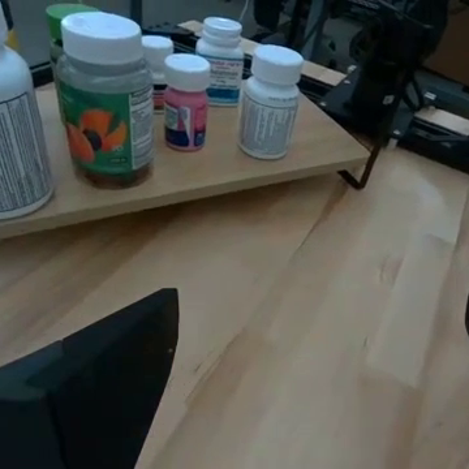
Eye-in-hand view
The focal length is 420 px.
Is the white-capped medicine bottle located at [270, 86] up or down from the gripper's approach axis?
up

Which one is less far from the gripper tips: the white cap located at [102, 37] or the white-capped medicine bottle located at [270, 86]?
the white cap

